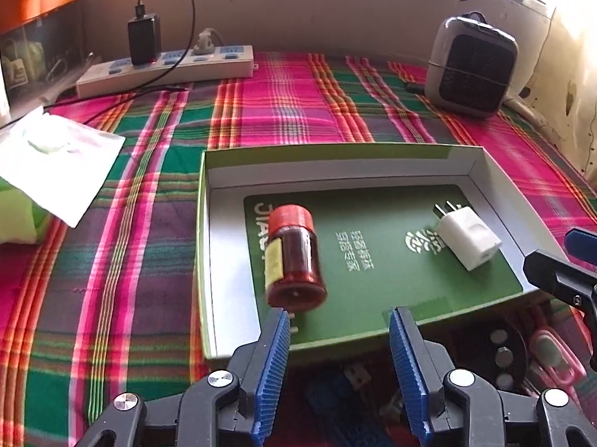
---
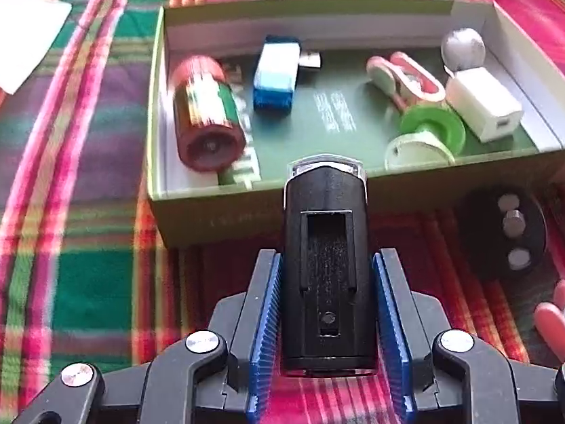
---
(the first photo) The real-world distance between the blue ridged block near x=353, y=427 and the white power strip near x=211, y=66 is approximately 0.41 meters.
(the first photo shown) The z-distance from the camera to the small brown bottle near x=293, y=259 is 0.15 meters.
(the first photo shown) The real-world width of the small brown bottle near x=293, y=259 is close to 0.03 meters.
